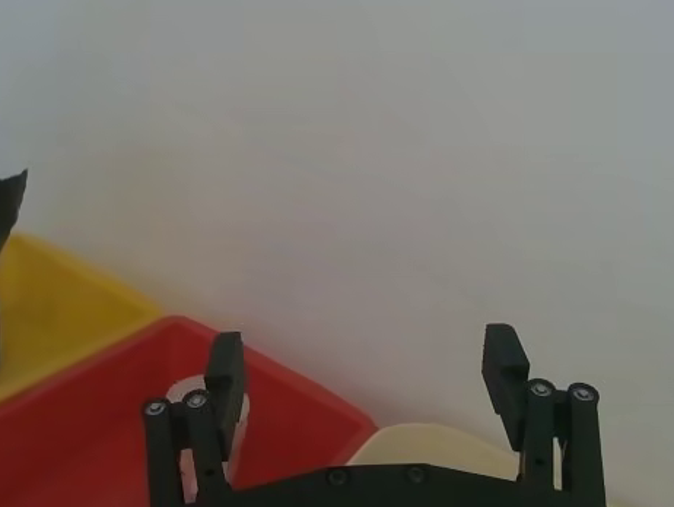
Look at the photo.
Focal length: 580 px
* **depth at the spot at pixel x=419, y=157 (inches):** 13
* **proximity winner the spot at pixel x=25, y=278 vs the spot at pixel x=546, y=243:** spot at pixel x=546, y=243
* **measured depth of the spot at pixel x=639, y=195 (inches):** 11
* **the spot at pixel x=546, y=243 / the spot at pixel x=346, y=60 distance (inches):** 6
